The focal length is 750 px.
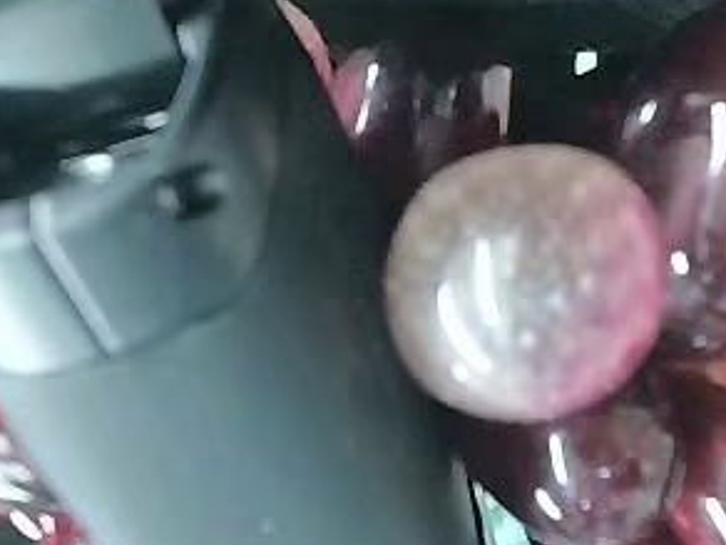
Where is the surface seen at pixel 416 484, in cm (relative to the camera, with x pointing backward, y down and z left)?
(-7.6, 2.2, -0.5)

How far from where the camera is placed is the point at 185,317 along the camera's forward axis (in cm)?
5.7

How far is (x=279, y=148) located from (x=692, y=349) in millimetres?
45

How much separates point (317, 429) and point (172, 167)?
0.086 feet

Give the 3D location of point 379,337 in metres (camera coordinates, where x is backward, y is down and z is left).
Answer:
(-0.068, 0.006, -0.001)

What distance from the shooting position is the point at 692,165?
0.215 ft

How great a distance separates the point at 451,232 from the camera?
6.5 centimetres

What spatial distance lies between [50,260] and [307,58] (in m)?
0.026

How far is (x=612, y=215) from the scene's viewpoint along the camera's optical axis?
2.47 inches

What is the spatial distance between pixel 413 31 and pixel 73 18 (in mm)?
38

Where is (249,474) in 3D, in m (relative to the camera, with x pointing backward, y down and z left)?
(-0.066, 0.018, 0.010)

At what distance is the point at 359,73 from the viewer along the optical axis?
8.1 centimetres

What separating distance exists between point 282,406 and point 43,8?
1.37 inches

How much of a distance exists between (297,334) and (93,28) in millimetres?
27

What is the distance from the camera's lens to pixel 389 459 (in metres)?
0.072

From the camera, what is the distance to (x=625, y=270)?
0.062 m

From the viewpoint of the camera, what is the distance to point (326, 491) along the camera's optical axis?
0.069 m

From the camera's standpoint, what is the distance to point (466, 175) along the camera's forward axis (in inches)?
2.60
